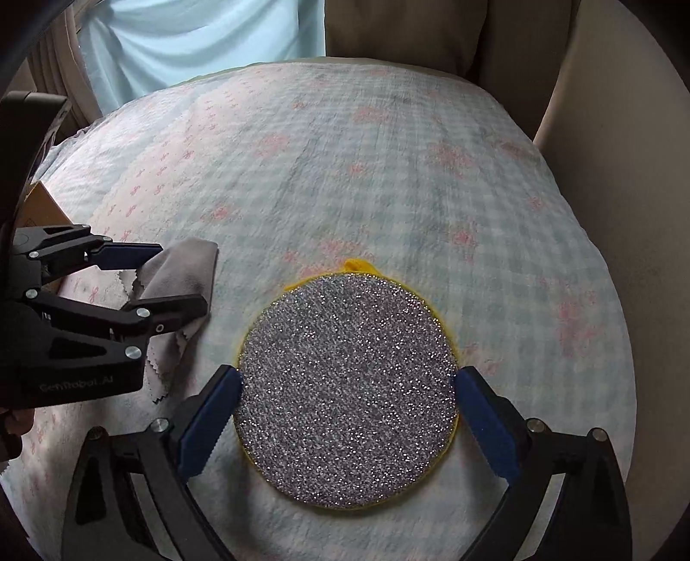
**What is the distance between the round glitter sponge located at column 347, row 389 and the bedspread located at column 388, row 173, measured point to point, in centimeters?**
The direct distance between the round glitter sponge located at column 347, row 389 and the bedspread located at column 388, row 173 works out to 16.2 centimeters.

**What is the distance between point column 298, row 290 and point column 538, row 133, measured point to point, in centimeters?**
The direct distance between point column 298, row 290 and point column 538, row 133 works out to 68.7 centimeters.

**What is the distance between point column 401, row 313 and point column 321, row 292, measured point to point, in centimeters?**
The direct distance between point column 401, row 313 and point column 321, row 292 works out to 3.7 centimeters.

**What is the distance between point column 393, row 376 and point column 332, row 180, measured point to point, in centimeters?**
The direct distance between point column 393, row 376 and point column 332, row 180 works out to 14.8 centimeters.

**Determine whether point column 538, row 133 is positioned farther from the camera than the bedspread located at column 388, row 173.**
Yes

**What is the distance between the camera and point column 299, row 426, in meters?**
Relative to the camera, point column 299, row 426 sits at a depth of 0.096 meters.

